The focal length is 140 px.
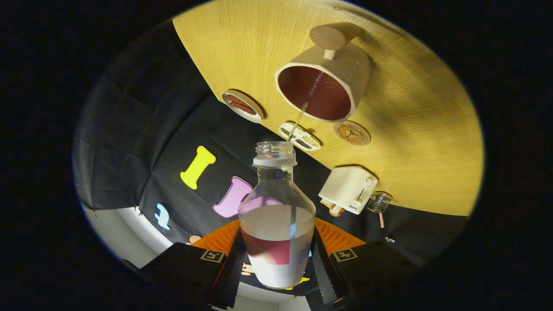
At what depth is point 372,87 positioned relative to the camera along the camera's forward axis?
14.7cm

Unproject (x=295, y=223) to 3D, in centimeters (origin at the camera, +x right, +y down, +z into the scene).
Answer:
(1.1, 5.0, 9.0)

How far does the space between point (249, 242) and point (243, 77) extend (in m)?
0.42

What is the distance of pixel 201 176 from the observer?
78.1 cm

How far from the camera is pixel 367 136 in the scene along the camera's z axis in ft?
0.88

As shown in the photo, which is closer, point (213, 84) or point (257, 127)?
point (213, 84)

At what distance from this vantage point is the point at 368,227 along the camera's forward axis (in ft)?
2.32

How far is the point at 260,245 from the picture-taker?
0.09 m

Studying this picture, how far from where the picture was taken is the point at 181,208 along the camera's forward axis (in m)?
0.77

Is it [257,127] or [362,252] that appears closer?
[362,252]

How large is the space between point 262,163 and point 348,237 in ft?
0.32

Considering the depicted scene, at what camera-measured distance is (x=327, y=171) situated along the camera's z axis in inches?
29.83

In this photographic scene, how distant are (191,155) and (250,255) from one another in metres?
0.91

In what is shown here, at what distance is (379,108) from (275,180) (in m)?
0.22

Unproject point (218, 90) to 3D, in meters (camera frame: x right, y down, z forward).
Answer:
(-0.287, -0.376, 0.536)

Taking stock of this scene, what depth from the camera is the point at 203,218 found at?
75.4cm

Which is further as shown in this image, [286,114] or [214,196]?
[214,196]
